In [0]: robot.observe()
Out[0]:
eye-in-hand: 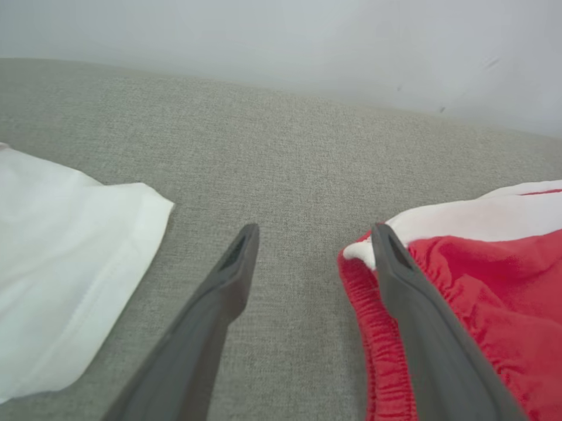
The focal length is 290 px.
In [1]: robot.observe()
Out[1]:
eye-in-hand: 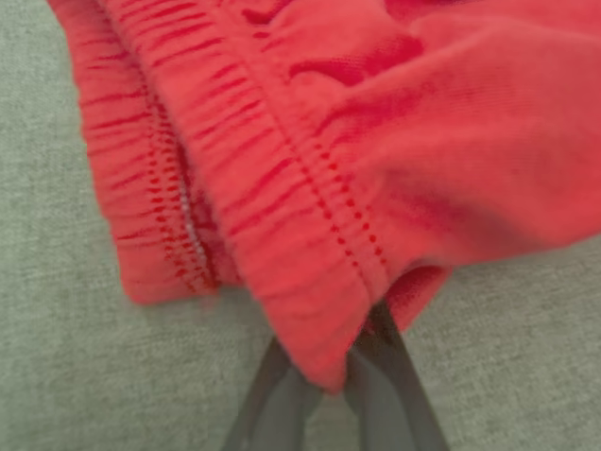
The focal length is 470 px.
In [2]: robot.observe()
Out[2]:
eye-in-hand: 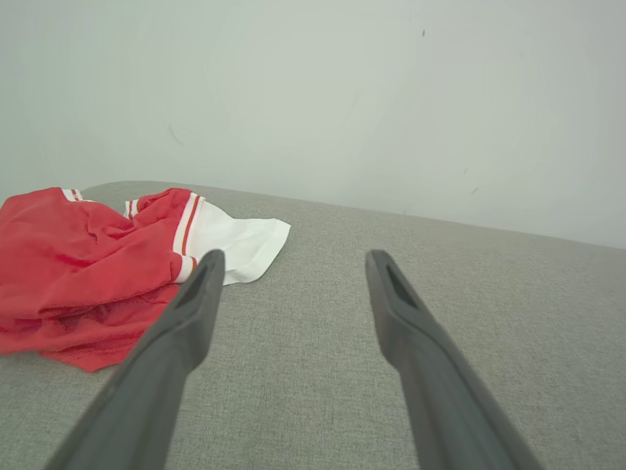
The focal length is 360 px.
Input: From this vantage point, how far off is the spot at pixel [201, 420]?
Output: approx. 0.211 m
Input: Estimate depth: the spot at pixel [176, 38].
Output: approx. 0.525 m
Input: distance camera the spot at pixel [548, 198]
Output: approx. 0.684 m
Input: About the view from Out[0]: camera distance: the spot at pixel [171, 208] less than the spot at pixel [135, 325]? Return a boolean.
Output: false
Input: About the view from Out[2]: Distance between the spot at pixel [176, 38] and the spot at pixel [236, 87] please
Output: approx. 0.114 m
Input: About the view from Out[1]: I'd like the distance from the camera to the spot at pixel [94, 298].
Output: approx. 0.097 m
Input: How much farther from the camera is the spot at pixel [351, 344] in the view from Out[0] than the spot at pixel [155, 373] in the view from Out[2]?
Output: 0.076 m
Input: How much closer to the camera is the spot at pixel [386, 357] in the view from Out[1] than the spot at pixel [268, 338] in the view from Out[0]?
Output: 0.068 m
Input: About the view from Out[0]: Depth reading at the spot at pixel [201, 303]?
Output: approx. 0.074 m
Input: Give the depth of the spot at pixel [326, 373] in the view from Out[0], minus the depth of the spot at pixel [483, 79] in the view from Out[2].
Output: -0.439 m
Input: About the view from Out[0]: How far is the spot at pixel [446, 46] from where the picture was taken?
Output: approx. 0.326 m
